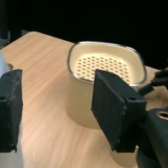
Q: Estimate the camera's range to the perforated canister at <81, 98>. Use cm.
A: 35.6 centimeters, roughly.
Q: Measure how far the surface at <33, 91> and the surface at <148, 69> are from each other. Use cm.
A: Straight line: 35.9 centimeters.
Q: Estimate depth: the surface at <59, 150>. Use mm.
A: 349 millimeters from the camera.
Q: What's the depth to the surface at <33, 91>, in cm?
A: Somewhere near 45.9 centimeters.
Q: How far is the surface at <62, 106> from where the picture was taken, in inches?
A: 17.2 inches.
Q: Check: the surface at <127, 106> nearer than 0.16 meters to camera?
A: Yes
